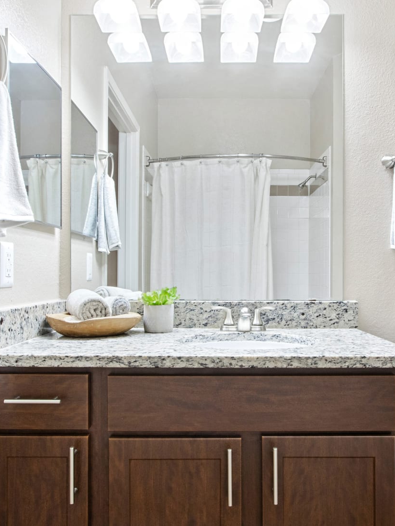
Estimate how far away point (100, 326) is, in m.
1.523
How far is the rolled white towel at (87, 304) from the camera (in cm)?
154.4
